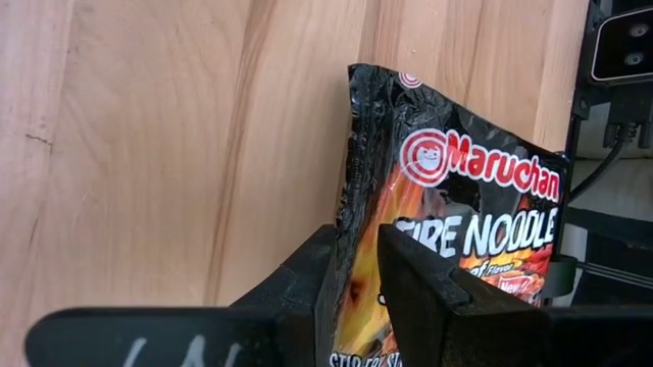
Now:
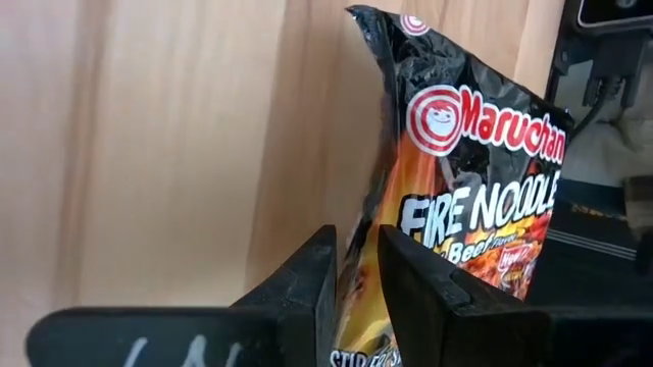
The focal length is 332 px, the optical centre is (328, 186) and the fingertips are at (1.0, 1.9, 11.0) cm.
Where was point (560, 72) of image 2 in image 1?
[581, 118]
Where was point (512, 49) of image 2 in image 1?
[532, 103]
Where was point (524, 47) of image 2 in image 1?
[544, 99]
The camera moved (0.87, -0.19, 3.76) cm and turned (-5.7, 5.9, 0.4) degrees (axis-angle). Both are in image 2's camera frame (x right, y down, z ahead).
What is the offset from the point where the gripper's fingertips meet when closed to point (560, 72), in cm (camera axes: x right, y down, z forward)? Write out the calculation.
Match in image 1: (581, 118)
Lens distortion: small
Corrected for the turn = (581, 118) rotated by (5.7, -5.9, -0.4) degrees = (536, 87)
Disparity in x = 536 - 560 = -24 px
Pixels from centre = 536 - 328 = 208 px
Depth = (focal length * move right - pixels from centre * move ahead) / disparity = (332 * 0.87 - 208 * 3.76) / (-24) = (288.84 - 782.08) / (-24) = -493.24 / (-24) = 20.6 cm
Right of the camera ≈ 14.6 cm
Down from the camera ≈ -7.2 cm
From the fingertips = (right, down, depth) - fingertips = (14.6, -7.2, 20.6) - (1.0, 1.9, 11.0) = (13.6, -9.1, 9.6) cm
Between the fingers? no
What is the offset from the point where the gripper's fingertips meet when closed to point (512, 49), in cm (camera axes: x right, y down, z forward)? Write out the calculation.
Match in image 1: (532, 103)
Lens distortion: small
Corrected for the turn = (532, 103) rotated by (5.7, -5.9, -0.4) degrees = (492, 71)
Disparity in y = 71 - 49 = 22 px
Pixels from centre = 71 - 186 = -115 px
Depth = (focal length * move down - pixels from centre * move ahead) / disparity = (332 * (-0.19) - (-115) * 3.76) / 22 = (-63.08 - (-432.4)) / 22 = 369.32 / 22 = 16.8 cm
Right of the camera ≈ 9.4 cm
Down from the camera ≈ -7.1 cm
From the fingertips = (right, down, depth) - fingertips = (9.4, -7.1, 16.8) - (1.0, 1.9, 11.0) = (8.4, -9.0, 5.8) cm
Between the fingers? no
